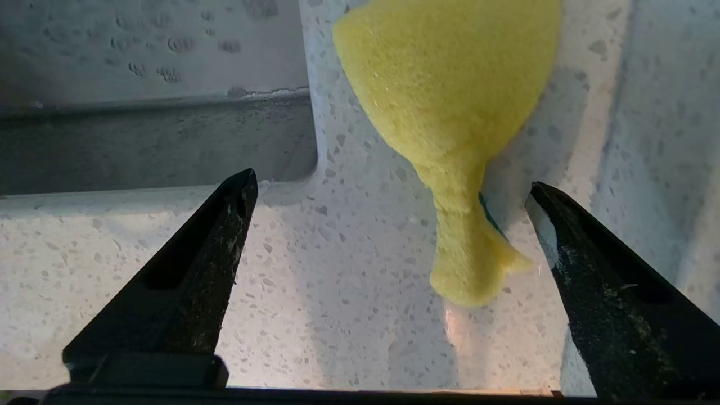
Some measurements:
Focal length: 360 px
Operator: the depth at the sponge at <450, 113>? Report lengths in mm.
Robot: 105 millimetres
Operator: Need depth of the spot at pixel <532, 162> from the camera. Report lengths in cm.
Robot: 13 centimetres
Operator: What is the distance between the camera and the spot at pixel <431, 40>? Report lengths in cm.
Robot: 10 centimetres
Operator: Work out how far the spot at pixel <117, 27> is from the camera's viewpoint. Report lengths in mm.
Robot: 334 millimetres
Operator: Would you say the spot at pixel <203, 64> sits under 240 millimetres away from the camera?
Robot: no
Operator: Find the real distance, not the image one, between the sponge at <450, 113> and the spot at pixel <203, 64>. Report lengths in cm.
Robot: 31 centimetres
